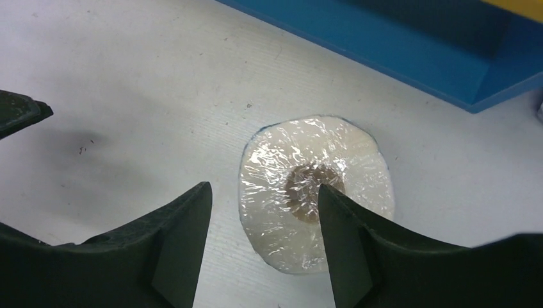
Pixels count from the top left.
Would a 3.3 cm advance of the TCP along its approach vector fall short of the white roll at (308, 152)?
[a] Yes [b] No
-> [b] No
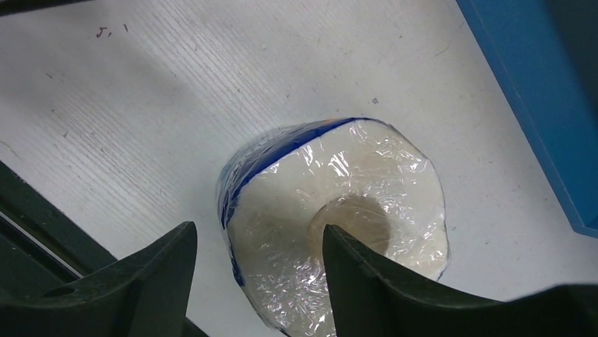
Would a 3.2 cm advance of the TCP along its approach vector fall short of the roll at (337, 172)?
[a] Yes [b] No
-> [b] No
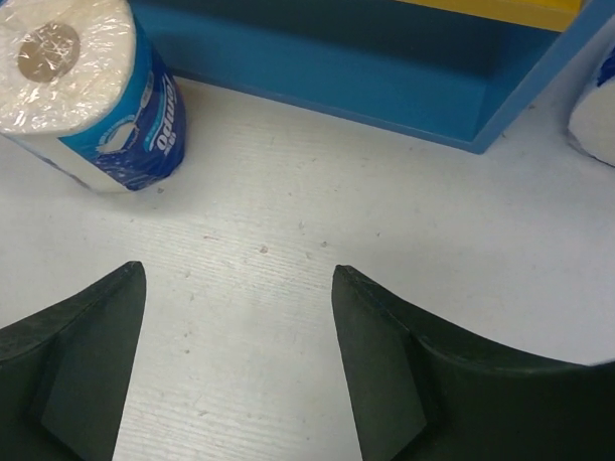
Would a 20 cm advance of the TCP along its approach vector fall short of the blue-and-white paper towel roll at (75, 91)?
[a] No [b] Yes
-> [a] No
